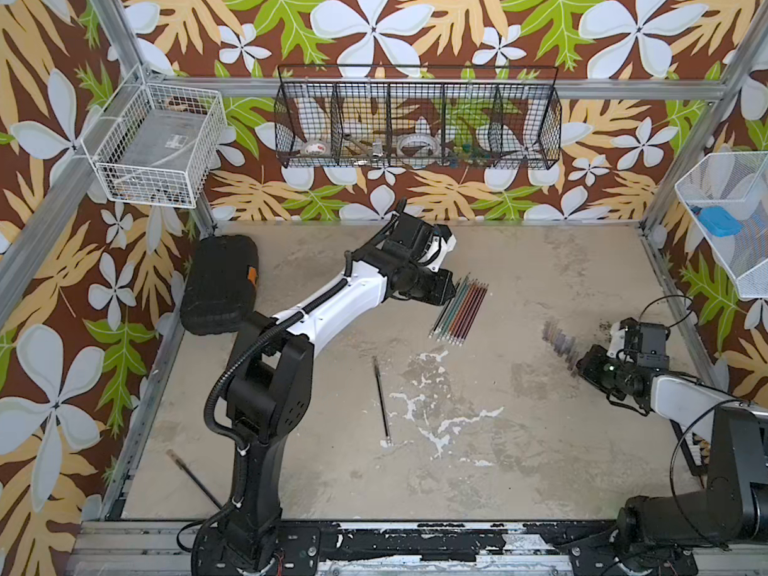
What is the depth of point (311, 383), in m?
0.55
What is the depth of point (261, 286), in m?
1.10
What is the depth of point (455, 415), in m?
0.91
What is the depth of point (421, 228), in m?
0.75
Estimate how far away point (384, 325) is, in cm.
103.7
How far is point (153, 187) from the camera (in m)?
0.80
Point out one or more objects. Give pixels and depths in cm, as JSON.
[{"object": "black plastic tool case", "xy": [220, 288], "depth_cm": 101.9}, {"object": "thin black rod", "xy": [182, 466], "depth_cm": 84.1}, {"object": "white wire basket", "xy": [146, 161], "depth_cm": 83.0}]
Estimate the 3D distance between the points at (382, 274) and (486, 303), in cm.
47.3
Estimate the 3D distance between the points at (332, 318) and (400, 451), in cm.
40.8
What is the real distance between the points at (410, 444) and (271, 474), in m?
0.32
